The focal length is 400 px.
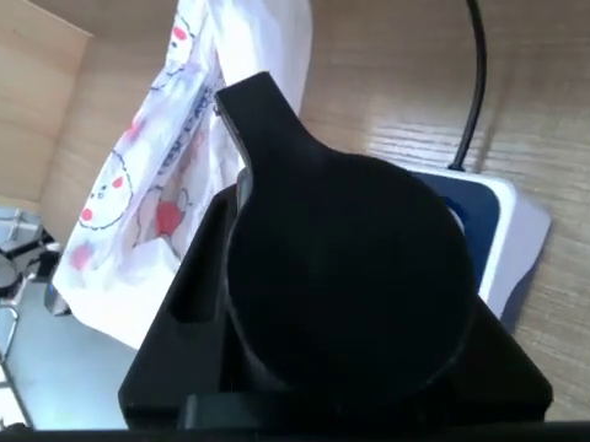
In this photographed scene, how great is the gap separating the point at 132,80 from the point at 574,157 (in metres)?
0.502

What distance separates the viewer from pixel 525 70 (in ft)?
0.719

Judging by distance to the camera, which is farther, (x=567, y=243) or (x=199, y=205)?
(x=199, y=205)

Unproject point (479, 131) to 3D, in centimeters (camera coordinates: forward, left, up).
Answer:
(22.7, -10.1, 4.9)

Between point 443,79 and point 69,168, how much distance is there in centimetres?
56.8

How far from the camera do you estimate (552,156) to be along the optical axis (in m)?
0.203

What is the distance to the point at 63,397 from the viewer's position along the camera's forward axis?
6.735 ft

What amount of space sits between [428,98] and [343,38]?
9.5cm

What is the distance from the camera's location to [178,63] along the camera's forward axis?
1.234 feet

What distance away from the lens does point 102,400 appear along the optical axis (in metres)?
1.820

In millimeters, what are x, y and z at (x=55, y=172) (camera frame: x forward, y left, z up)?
(644, 401, 82)

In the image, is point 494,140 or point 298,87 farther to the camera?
point 298,87

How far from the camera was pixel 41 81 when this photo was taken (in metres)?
0.628

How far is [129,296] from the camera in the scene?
1.124 ft

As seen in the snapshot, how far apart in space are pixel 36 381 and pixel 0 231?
1066mm

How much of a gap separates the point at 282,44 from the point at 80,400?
223.7 cm

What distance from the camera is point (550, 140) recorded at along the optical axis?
205mm

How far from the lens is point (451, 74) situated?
244mm

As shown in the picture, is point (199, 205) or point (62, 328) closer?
point (199, 205)

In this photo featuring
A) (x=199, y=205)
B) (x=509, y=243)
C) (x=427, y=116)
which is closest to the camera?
(x=509, y=243)

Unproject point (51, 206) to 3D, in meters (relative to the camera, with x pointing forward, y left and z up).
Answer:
(0.631, 0.401, 0.024)

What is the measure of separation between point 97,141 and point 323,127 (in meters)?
0.397

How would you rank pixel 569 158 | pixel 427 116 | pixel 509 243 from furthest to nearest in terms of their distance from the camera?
pixel 427 116 → pixel 569 158 → pixel 509 243
